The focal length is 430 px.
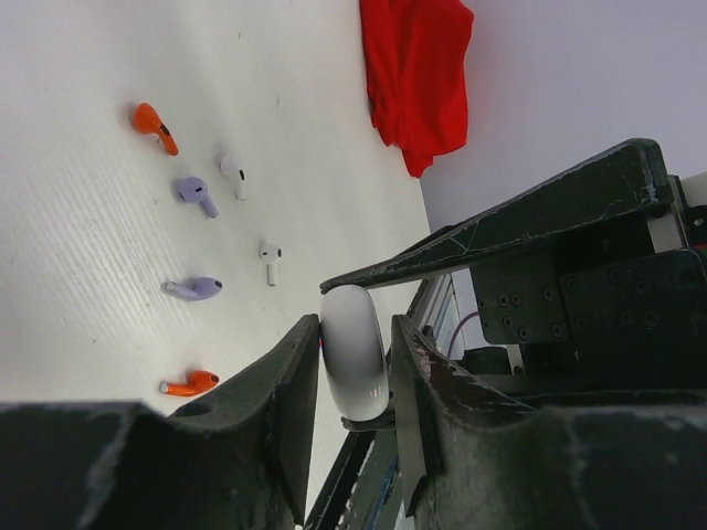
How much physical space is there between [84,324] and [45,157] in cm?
7.6

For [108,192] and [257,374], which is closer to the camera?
[257,374]

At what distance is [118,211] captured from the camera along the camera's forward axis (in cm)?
21.8

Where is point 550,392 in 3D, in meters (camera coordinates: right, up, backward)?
(0.063, -0.043, -0.142)

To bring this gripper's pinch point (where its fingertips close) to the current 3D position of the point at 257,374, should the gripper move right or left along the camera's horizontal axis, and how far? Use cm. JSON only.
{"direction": "left", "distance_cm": 1.9}

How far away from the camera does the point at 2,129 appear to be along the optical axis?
0.174 m

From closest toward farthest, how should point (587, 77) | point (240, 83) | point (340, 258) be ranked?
point (240, 83) → point (340, 258) → point (587, 77)

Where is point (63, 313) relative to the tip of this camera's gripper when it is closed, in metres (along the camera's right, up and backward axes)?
(-0.129, -0.002, -0.040)

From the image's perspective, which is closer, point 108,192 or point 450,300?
point 108,192

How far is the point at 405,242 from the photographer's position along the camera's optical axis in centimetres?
63.7

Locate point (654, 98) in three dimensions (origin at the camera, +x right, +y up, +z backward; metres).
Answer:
(0.425, 0.239, -0.616)

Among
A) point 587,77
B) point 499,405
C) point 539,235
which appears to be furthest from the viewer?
point 587,77

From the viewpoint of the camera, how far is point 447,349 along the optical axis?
0.797m

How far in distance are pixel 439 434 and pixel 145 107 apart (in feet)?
0.769

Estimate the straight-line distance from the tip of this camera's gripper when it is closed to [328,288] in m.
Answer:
0.024

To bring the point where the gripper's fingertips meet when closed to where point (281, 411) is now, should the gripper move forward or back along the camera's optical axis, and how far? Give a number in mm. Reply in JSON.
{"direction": "back", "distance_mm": 78}

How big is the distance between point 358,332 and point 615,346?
0.294 feet

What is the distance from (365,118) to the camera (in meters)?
0.529

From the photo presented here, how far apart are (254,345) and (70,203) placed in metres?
0.151

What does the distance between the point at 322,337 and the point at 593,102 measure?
67.2 centimetres

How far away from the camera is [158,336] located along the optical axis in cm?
23.3

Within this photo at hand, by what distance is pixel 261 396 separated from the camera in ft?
0.259

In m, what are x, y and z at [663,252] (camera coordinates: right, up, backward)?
(0.094, 0.004, -0.133)

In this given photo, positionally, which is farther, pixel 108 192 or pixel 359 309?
pixel 108 192

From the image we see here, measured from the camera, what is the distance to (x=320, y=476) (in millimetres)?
370

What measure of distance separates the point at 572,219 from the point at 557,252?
0.029 m

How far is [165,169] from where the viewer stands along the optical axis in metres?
0.247
